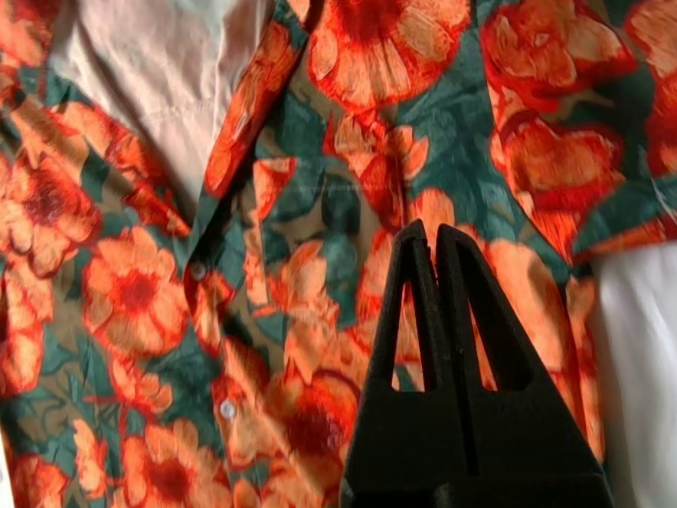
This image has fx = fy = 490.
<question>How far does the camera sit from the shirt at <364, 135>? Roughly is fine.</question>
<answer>Around 288 mm</answer>
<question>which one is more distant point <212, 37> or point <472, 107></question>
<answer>Point <212, 37></answer>
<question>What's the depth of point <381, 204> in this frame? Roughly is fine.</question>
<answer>Around 289 mm</answer>
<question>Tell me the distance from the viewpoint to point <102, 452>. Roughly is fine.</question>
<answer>Around 420 mm</answer>
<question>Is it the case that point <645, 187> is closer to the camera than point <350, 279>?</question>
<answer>Yes</answer>
